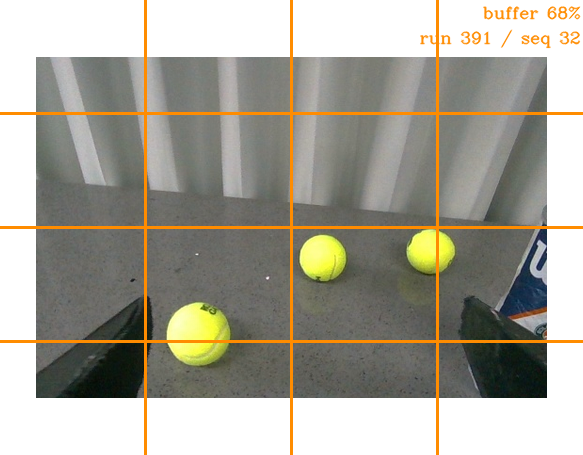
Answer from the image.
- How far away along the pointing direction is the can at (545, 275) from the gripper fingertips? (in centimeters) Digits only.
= 17
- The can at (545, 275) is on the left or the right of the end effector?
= right
